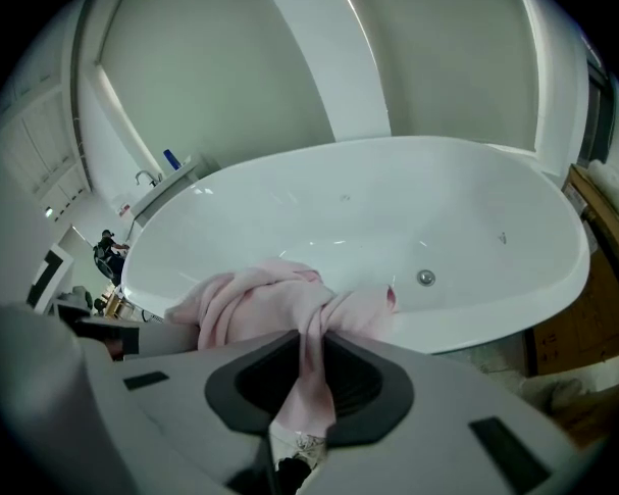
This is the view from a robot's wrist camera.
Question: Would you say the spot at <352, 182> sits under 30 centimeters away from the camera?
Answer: Nope

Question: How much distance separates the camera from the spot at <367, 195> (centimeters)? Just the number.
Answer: 57.7

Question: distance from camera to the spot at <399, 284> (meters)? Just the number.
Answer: 0.520

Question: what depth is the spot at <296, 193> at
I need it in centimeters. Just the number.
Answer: 66.9

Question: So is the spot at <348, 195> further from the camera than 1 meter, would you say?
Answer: Nope

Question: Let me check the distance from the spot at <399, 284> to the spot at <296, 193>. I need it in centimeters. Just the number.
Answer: 56.6

